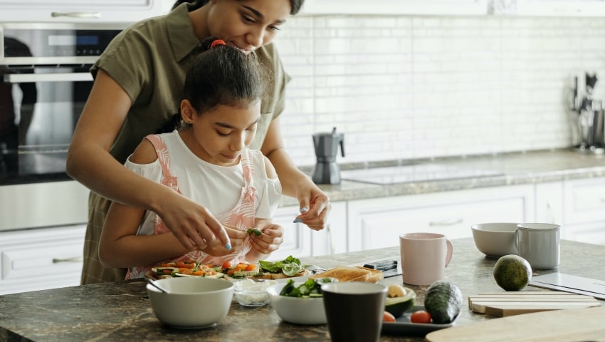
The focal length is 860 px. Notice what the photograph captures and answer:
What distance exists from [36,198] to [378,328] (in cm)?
222

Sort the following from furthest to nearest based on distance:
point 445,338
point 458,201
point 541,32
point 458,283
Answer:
point 541,32
point 458,201
point 458,283
point 445,338

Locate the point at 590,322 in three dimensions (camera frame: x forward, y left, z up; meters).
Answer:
(1.53, -0.51, -0.27)

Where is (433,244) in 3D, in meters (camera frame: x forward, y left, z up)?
(1.86, -0.28, -0.16)

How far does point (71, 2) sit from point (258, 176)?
1418 millimetres

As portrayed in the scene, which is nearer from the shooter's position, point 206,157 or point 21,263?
point 206,157

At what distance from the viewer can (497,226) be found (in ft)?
7.38

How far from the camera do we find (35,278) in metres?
3.19

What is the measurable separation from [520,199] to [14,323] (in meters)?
2.91

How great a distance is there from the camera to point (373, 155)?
177 inches

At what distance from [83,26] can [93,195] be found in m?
1.18

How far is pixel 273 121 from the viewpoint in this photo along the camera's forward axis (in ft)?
8.17

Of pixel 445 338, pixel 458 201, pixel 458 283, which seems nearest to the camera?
pixel 445 338

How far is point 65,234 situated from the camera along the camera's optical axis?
327 cm

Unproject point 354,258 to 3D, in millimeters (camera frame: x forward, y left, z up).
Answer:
(2186, -131, -223)

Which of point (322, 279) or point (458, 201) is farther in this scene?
point (458, 201)

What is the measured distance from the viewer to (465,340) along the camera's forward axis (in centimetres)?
140

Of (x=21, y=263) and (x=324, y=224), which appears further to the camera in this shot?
(x=21, y=263)

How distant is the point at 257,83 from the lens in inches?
81.1

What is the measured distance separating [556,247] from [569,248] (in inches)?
12.2

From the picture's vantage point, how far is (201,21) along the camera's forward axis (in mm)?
2262

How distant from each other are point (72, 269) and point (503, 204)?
6.42 ft

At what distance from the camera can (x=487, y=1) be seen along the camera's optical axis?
4.26 metres
